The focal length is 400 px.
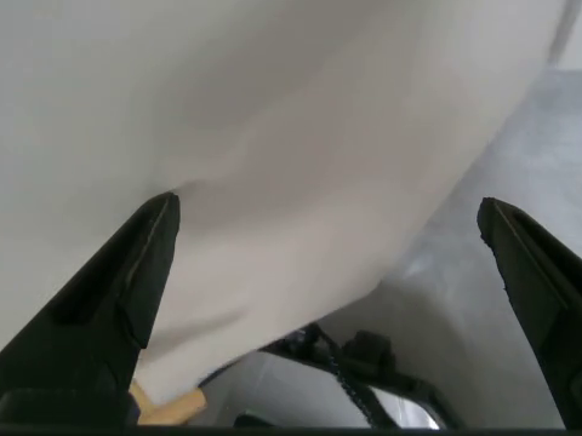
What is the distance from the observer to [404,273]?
686 millimetres

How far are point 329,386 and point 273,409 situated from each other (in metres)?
0.097

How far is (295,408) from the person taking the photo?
0.542 metres

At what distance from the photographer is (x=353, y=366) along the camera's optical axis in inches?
20.34

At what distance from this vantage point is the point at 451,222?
65.4 centimetres

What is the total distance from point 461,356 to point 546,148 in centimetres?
35.4

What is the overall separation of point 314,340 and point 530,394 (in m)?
0.357

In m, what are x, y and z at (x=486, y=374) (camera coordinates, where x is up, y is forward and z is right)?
(-0.250, 0.625, 0.312)

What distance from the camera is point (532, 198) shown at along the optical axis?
604mm

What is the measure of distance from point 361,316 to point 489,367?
0.714 ft

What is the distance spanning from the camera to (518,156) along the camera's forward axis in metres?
0.613

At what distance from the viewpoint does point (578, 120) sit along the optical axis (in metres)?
0.580

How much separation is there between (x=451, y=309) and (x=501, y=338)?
8.3 centimetres

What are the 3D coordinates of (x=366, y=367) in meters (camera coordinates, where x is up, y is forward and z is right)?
(-0.195, 0.517, 0.099)

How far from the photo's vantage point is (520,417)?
608 millimetres

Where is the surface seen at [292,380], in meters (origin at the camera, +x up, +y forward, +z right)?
(-0.219, 0.536, 0.003)

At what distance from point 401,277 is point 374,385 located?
0.244m

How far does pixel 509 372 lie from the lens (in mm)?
613
